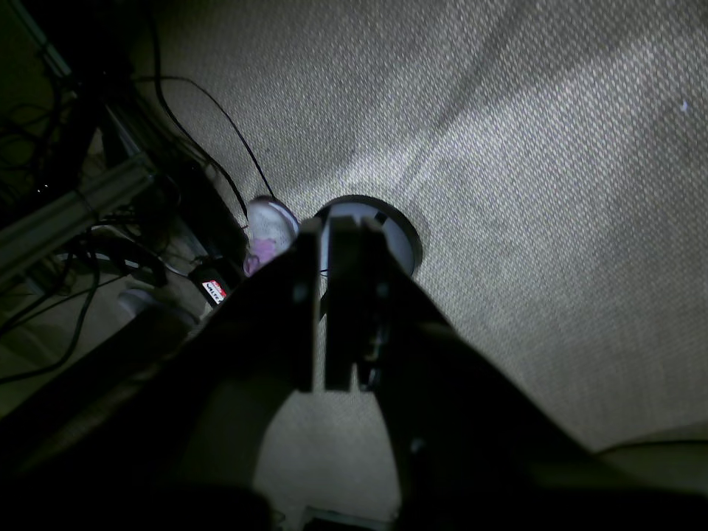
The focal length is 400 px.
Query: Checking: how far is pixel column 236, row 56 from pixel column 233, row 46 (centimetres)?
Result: roughly 1.1 cm
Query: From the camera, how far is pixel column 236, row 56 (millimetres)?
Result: Approximately 508 mm.
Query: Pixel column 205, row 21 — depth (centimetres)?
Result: The camera is 49.6 cm from pixel column 205, row 21.
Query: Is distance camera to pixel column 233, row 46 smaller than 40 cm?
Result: no
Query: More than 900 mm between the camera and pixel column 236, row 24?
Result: no
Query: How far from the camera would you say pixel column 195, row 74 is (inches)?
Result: Somewhere near 21.6 in.
